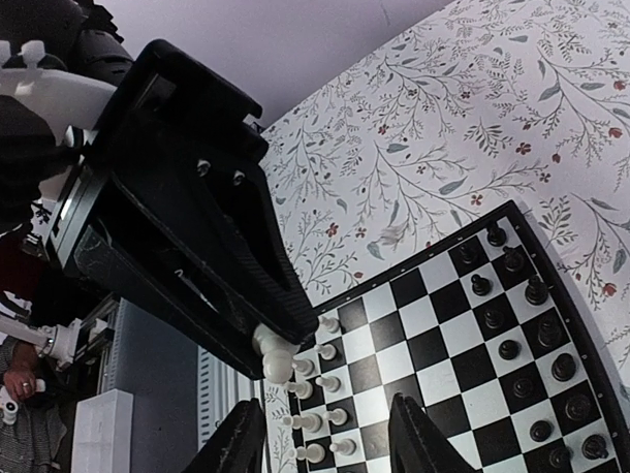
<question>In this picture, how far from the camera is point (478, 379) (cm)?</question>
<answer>23.7 cm</answer>
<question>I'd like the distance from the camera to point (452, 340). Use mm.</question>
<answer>266 mm</answer>
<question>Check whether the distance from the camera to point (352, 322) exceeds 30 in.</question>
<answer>no</answer>
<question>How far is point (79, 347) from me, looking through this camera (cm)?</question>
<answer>87.0 cm</answer>
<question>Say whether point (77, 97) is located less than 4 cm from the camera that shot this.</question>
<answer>no</answer>
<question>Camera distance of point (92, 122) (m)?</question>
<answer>0.103 m</answer>
